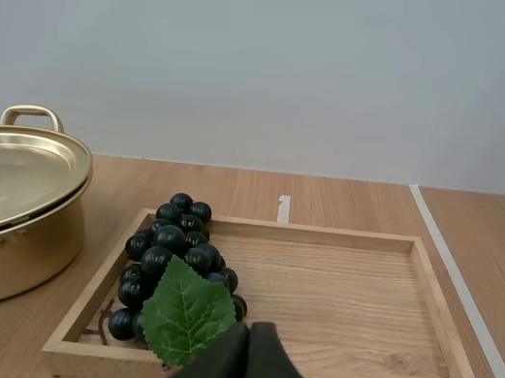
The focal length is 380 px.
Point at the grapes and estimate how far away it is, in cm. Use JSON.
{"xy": [168, 256], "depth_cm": 23.5}
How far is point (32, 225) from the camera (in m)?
0.246
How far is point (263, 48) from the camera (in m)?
0.402
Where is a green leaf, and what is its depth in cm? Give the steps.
Location: (184, 308)
Edge pixels: (162, 358), (209, 281)
Apparent size = sqrt((209 - 162)^2 + (358 - 281)^2) = 90 px
Actual size: about 5.0 cm
Depth = focal length * actual size / apparent size = 380 * 5.0 / 90 = 21.1 cm
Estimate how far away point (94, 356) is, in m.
0.220
